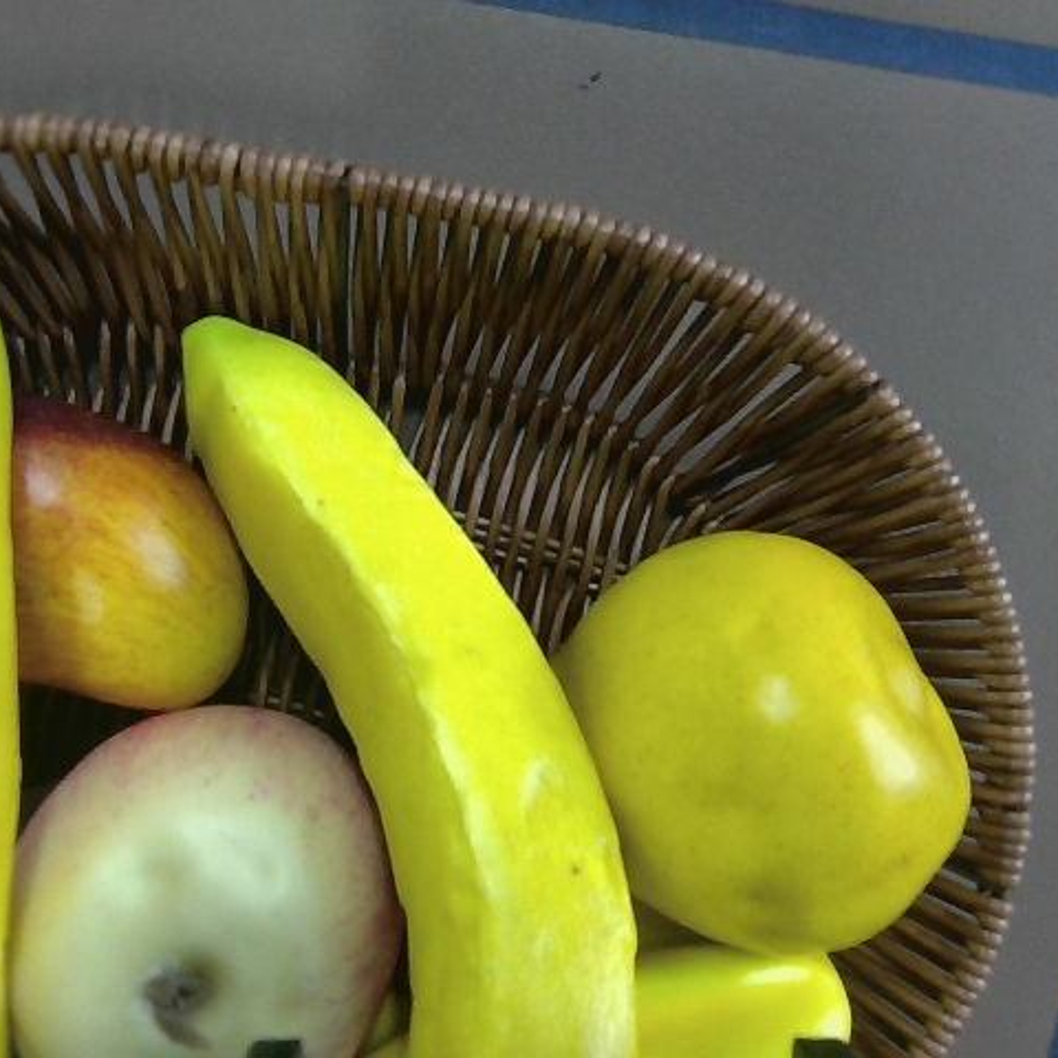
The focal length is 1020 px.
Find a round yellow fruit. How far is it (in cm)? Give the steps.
Pixel: (772, 737)
Endpoints: (700, 538), (841, 946)
Size in pixels = √((841 - 700)² + (946 - 538)²) = 432 px
True size ≈ 7.4 cm
Depth = focal length · true size / size in pixels = 1020 · 7.4 / 432 = 17.5 cm
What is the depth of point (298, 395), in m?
0.19
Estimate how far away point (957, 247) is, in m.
0.23
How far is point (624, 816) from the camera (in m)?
0.18
